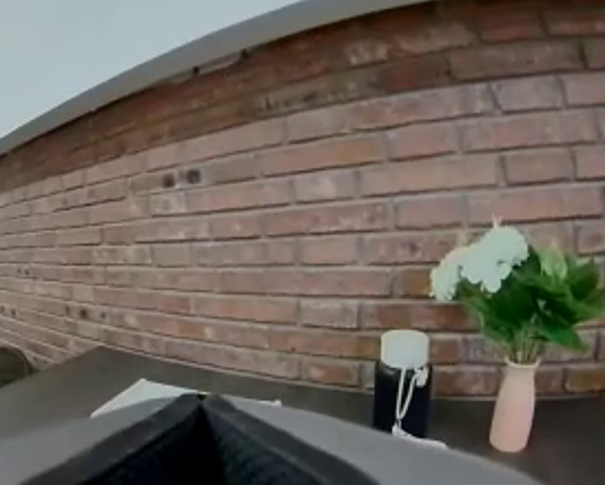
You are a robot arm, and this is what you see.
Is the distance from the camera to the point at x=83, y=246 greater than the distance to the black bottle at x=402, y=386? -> yes
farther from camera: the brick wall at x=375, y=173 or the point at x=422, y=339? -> brick wall at x=375, y=173
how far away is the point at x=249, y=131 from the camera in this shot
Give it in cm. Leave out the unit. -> 64.9
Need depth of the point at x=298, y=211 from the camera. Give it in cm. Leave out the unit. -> 64.1
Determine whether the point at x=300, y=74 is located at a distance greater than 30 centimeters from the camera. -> yes
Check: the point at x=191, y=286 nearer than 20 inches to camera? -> no
